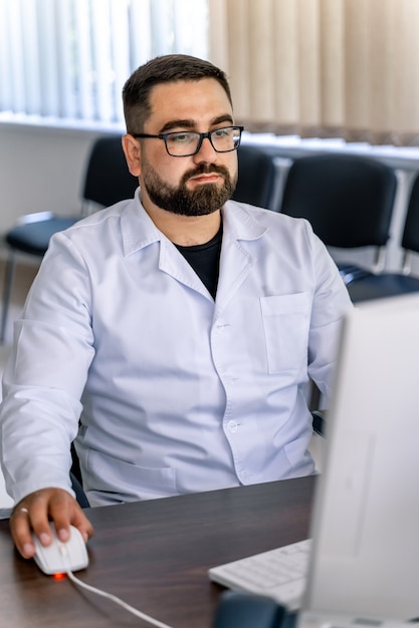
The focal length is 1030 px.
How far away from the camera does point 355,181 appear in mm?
3887

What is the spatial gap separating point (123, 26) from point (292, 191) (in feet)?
5.29

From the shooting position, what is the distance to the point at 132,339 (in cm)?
179

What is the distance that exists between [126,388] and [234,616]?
941 mm

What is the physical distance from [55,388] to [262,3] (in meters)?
3.11

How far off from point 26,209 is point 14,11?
1.11m

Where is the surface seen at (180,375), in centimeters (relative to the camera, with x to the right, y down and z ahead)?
(-5, 11, 179)

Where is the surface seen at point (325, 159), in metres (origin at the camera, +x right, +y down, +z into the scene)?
(0.45, -0.60, 4.02)

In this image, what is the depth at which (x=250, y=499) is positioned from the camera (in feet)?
4.84

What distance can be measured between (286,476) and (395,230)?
247cm

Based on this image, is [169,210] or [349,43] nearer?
[169,210]

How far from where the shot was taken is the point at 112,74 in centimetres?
523

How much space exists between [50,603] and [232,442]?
0.63 meters

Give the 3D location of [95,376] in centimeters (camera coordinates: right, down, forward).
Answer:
(-20, 11, 181)

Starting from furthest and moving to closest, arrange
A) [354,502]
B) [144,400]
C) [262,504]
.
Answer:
1. [144,400]
2. [262,504]
3. [354,502]

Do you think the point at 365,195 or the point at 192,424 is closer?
the point at 192,424

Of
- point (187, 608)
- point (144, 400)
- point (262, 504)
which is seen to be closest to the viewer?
point (187, 608)

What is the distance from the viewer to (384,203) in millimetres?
3760

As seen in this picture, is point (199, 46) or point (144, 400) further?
point (199, 46)

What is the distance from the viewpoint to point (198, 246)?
75.7 inches

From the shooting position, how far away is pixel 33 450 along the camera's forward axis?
1516 millimetres

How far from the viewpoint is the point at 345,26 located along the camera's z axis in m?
4.08

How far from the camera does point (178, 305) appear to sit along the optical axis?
1812 millimetres
